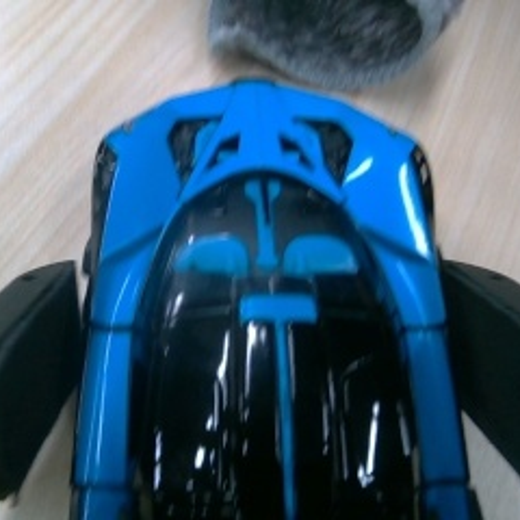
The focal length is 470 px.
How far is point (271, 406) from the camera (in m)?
0.06
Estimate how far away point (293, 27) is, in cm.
13.1
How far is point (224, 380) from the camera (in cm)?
6.4
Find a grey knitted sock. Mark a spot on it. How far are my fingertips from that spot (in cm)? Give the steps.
Where the fingertips would meet: at (253, 287), depth ≈ 11.2 cm
Grey knitted sock: at (339, 44), depth ≈ 13.0 cm
Forward = object depth - fingertip depth = 13.0 - 11.2 = 1.8 cm
Right of the fingertips ≈ 2.6 cm
Down from the fingertips ≈ -6.6 cm
Total distance = sqrt(forward^2 + right^2 + down^2) = sqrt(1.8^2 + 2.6^2 + (-6.6)^2) = 7.3 cm
